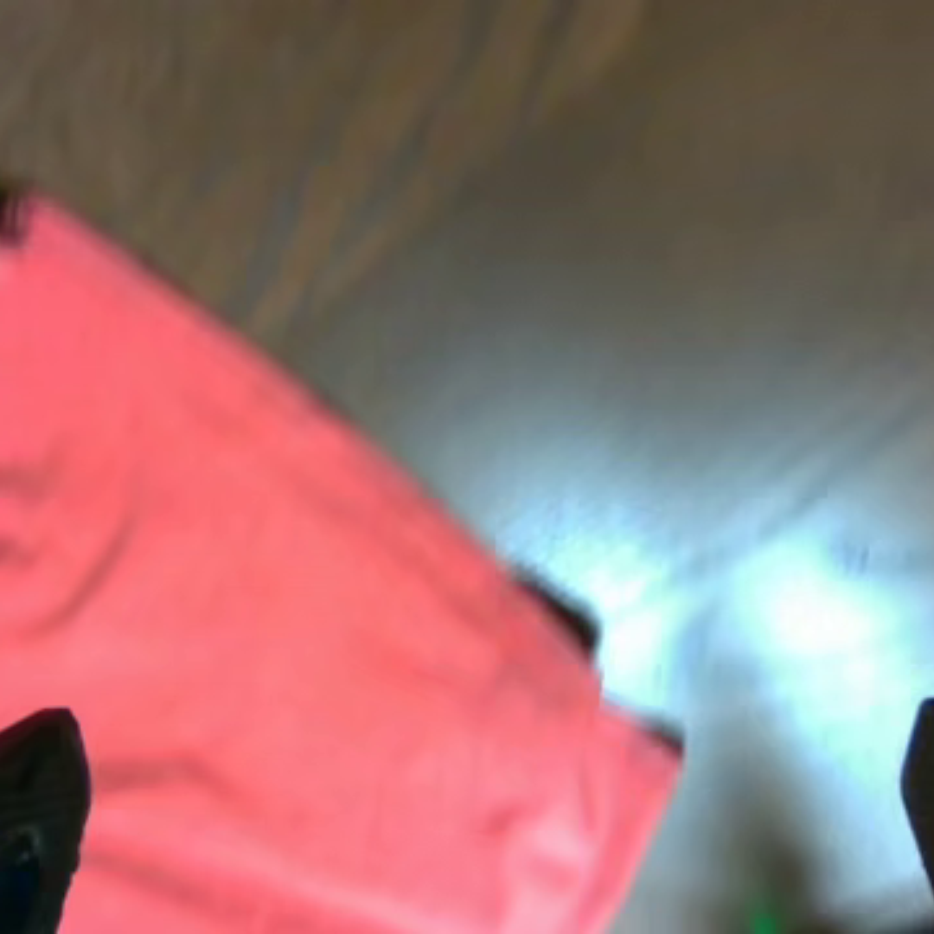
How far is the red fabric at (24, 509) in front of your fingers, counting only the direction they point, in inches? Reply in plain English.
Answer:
9.1 in along the approach axis.
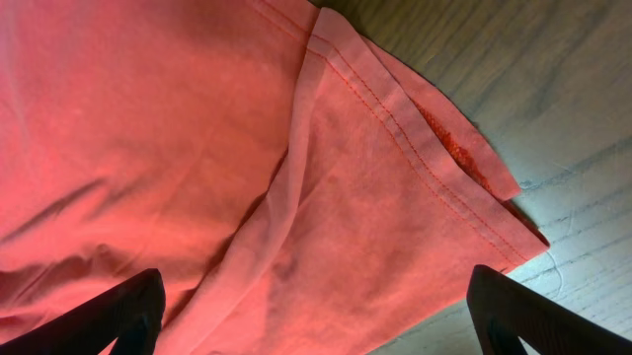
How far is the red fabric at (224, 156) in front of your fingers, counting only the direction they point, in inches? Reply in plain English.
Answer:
4.4 in along the approach axis.
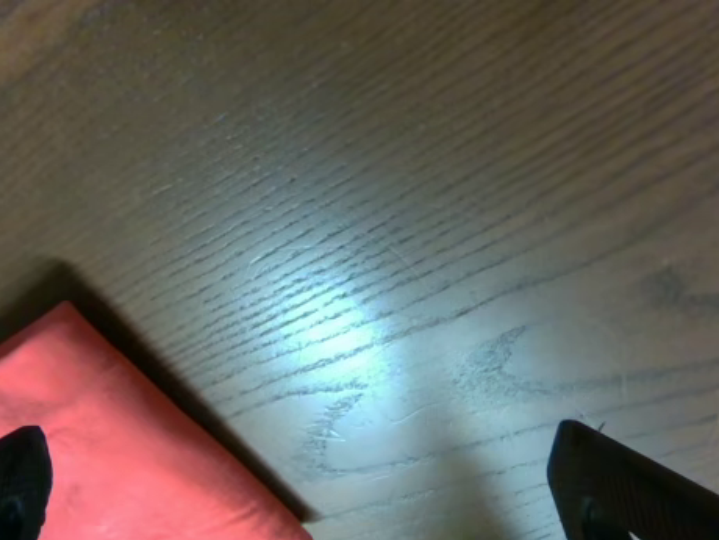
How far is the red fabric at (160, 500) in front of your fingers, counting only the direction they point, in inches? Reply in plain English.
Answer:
4.5 in along the approach axis.
